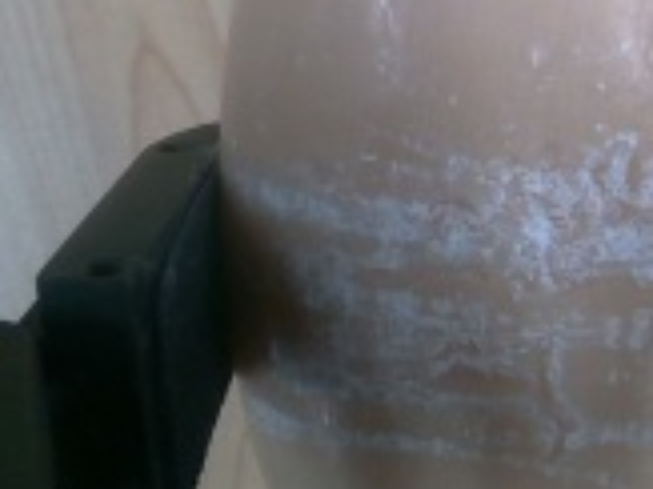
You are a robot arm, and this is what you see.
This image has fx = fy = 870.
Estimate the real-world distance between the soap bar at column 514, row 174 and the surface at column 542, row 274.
0.8 cm
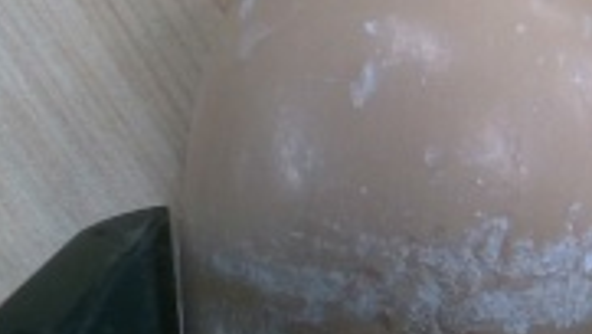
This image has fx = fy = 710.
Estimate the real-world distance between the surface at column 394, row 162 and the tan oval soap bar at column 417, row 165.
0.2 cm
